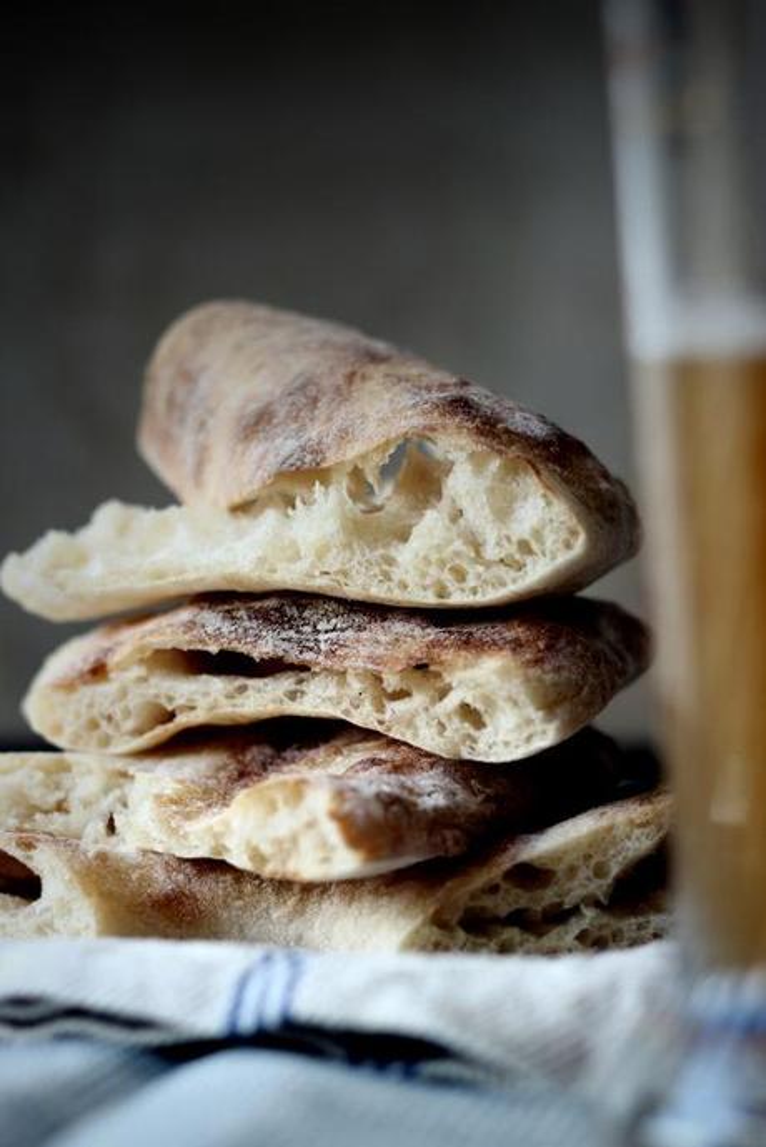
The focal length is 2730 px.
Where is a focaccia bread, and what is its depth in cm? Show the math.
Location: (340, 675)
Opposite edges: (35, 680), (645, 665)
Span in the image = √((645 − 35)² + (680 − 665)²) = 610 px
Real span ≈ 13.0 cm
Depth = focal length × real span ÷ span in the image = 2730 × 13.0 ÷ 610 = 58.2 cm
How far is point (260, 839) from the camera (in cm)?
52.9
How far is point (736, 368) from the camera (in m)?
0.442
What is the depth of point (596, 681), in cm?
57.0
